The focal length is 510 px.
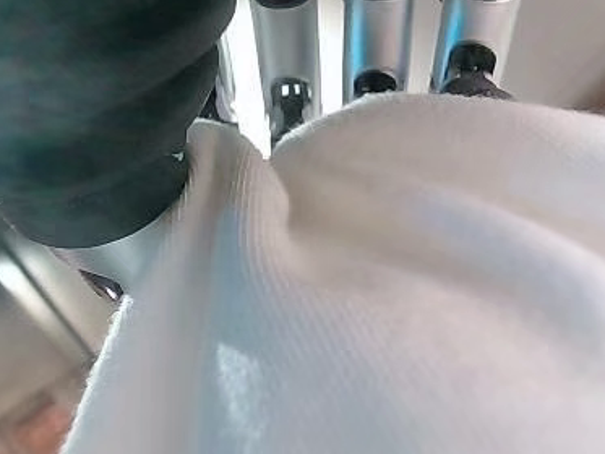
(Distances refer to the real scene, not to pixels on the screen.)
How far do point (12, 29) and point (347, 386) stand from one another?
0.057 meters

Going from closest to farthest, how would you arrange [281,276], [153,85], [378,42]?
[153,85], [281,276], [378,42]

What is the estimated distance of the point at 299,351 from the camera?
0.245 ft

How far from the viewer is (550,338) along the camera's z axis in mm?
77

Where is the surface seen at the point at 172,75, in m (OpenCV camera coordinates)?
(-0.016, -0.019, 0.062)

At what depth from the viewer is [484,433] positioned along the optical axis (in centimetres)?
6.5

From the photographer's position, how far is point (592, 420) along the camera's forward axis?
7.0 cm

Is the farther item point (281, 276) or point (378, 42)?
point (378, 42)

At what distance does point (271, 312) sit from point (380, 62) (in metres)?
0.096

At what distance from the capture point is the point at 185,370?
0.080 meters

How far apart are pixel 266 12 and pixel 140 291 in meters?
0.093

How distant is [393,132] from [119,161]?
57 mm

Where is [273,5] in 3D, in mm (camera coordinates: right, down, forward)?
(-8, -63, 141)

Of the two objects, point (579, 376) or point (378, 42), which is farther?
point (378, 42)

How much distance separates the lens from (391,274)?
8.4 centimetres

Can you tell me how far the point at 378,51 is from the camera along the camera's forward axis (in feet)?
0.482

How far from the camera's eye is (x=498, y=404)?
69 mm

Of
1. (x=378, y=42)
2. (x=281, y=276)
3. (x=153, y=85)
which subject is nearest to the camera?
(x=153, y=85)

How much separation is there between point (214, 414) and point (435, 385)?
31 millimetres

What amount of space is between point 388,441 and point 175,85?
0.171 ft

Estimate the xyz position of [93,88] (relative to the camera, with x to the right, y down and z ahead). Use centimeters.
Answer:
(-2.3, -1.5, 5.7)

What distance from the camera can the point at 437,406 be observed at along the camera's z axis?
0.219ft
